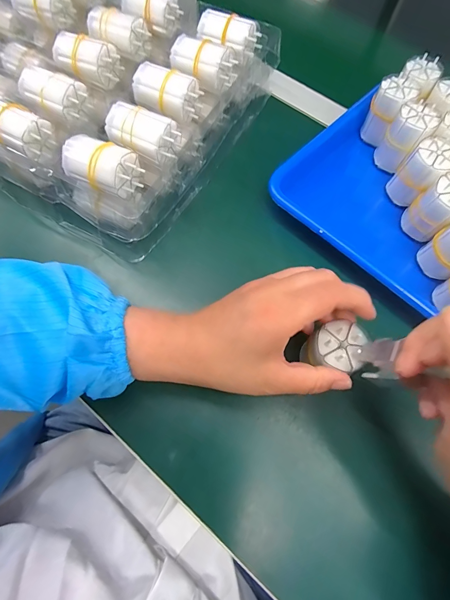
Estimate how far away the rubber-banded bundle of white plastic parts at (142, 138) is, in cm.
28.4
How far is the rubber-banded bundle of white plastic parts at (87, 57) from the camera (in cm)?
31.8
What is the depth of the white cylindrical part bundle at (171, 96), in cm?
30.5
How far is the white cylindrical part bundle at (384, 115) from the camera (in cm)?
34.1
